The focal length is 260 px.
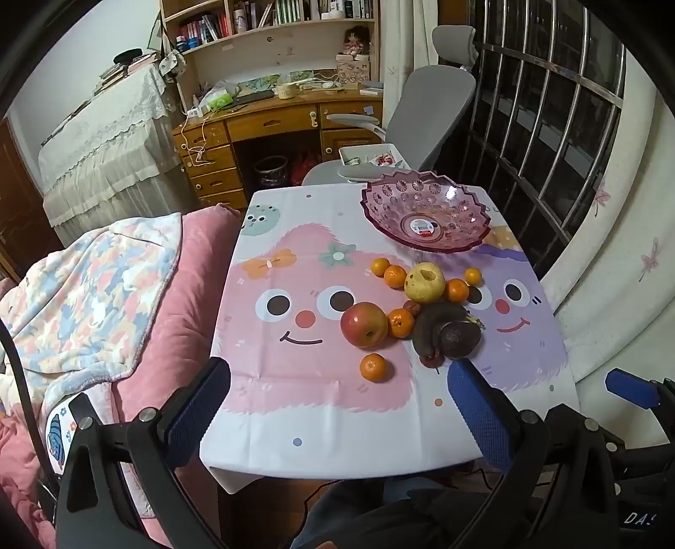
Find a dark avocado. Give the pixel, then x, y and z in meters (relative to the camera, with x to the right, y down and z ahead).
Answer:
[459,339], at (0.180, 0.077, 0.344)

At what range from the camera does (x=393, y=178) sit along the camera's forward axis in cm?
56.4

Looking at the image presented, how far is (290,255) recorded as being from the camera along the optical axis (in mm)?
516

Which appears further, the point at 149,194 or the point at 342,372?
the point at 149,194

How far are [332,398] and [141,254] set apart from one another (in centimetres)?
82.1

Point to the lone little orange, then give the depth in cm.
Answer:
[373, 368], 34.7 cm

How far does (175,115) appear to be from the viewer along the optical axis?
109.2 centimetres

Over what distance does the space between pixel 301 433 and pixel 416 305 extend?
0.866 ft

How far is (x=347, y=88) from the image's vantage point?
1.154 meters

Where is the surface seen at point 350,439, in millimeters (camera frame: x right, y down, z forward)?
(20, 211, 316)

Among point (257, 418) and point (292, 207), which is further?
point (292, 207)

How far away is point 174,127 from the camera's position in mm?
1133

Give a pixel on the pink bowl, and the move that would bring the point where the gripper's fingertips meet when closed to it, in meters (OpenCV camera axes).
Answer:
(426, 211), offset (0.214, -0.211, 0.438)

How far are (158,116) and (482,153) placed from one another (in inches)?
65.03

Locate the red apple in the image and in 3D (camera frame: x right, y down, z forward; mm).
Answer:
(364,324), at (39, 52, 355)

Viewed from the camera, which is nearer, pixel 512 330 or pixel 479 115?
pixel 512 330

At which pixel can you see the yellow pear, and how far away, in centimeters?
(424, 282), 39.2 centimeters

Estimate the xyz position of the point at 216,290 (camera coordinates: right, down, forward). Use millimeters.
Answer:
(-362, 12, 727)

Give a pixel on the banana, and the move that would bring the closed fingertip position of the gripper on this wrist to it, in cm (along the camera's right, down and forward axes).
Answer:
[435,325], offset (15.2, 2.5, 24.4)

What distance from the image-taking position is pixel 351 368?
0.378 meters

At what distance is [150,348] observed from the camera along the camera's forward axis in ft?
1.761

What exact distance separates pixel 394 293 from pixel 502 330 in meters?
0.213

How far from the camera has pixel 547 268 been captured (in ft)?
1.735
